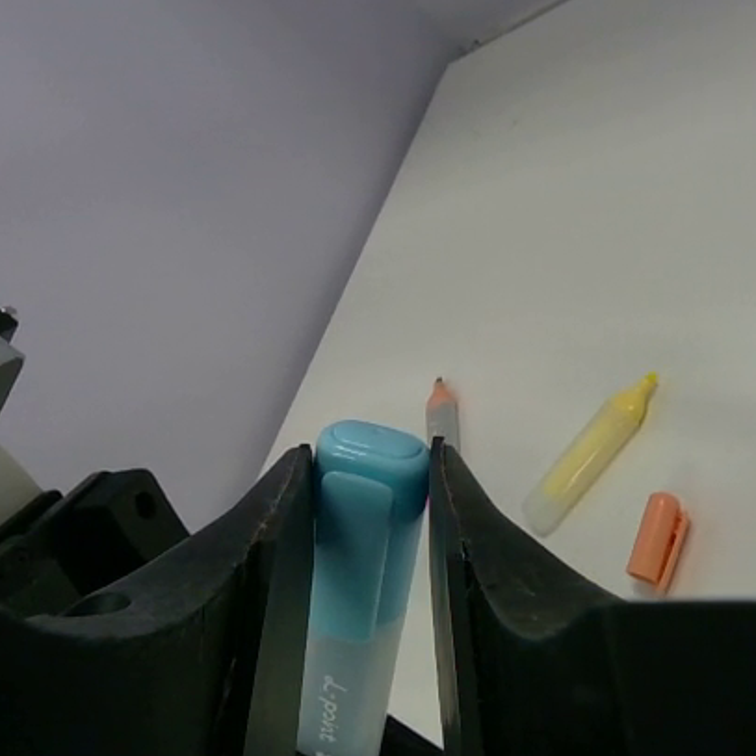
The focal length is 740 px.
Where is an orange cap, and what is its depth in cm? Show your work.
Location: (665, 524)
Endpoints: (645, 580), (674, 496)
Size in pixels = √((674 - 645)² + (580 - 496)²) = 89 px
True size ≈ 3.9 cm
Distance from the camera = focal length × true size / size in pixels = 740 × 3.9 / 89 = 32.4 cm
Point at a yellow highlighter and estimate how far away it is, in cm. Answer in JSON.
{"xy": [615, 422], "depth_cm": 37.9}
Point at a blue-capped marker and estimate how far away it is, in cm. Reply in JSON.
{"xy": [372, 469], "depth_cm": 13.6}
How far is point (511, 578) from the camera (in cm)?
8.4
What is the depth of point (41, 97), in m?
0.606
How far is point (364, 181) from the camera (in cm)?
77.5
